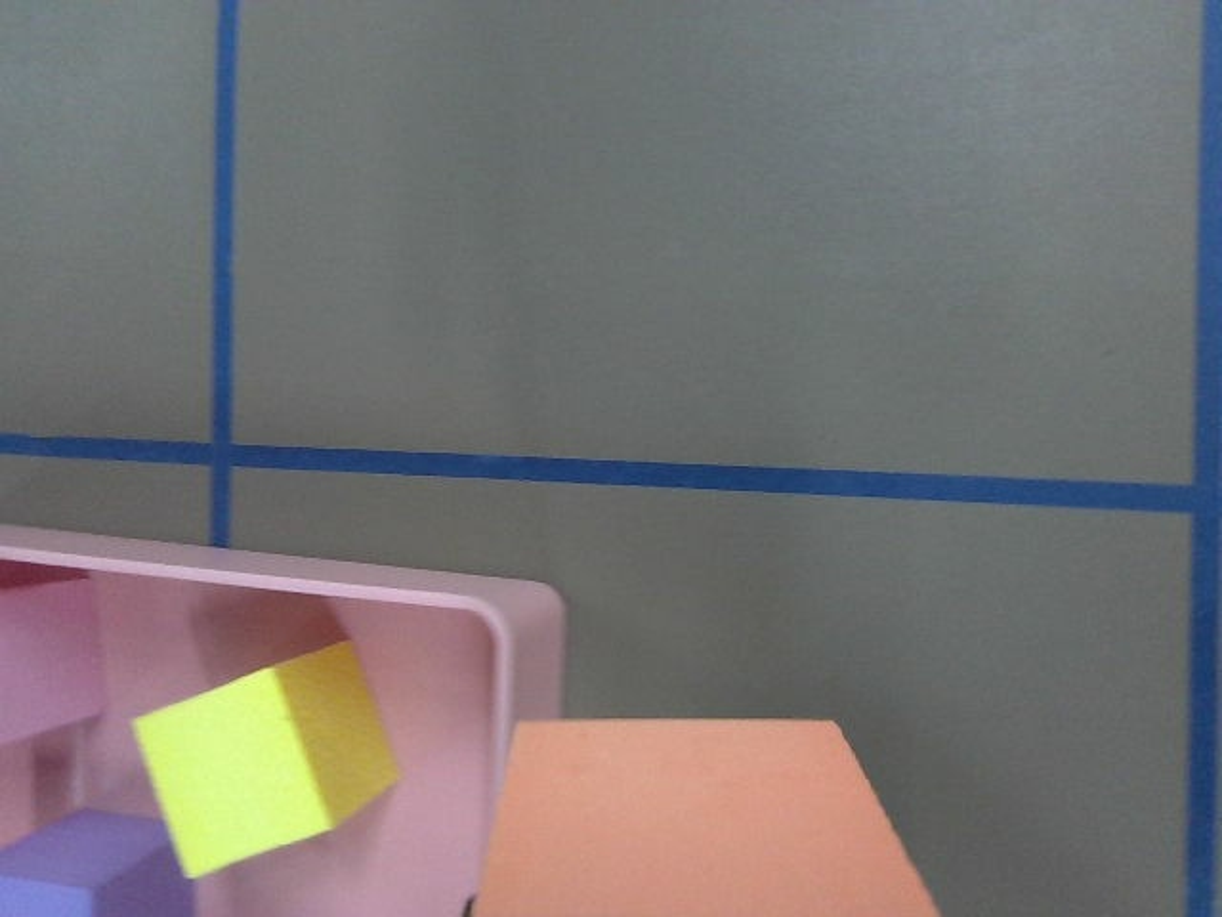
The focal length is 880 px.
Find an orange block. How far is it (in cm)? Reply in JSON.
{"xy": [625, 816], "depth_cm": 15.4}
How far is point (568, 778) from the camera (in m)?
0.165
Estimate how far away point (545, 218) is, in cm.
35.8
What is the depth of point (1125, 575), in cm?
31.5
